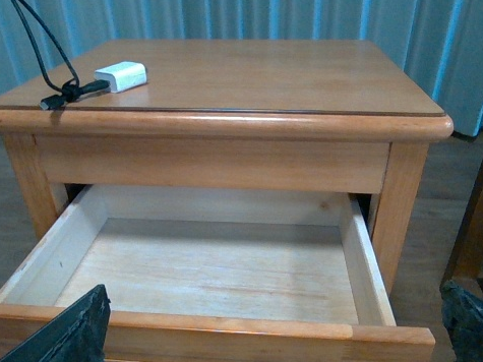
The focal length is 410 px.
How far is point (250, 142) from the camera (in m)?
0.409
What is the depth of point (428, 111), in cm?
38.5
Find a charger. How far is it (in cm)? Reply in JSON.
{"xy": [121, 76], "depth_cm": 44.7}
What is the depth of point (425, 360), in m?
0.284
